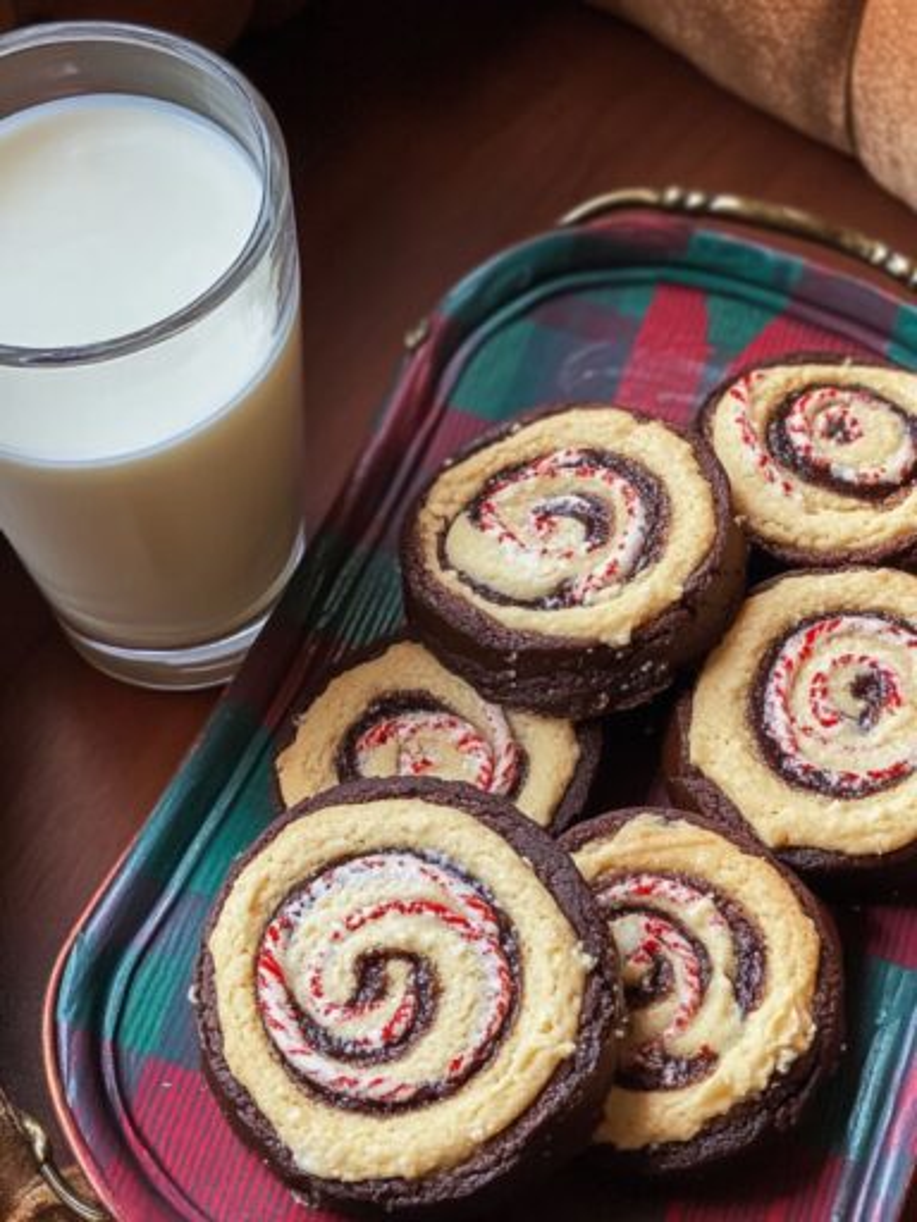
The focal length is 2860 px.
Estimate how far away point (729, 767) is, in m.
0.50
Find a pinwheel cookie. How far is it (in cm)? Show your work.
Pixel: (710, 986)
Opposite edges: (686, 815), (729, 1153)
Apparent size = √((729 − 686)² + (1153 − 815)²) = 341 px
Physical size ≈ 5.7 cm
Depth = focal length × physical size / apparent size = 2860 × 5.7 / 341 = 47.8 cm
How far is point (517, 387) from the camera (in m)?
0.57
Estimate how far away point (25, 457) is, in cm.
48.7
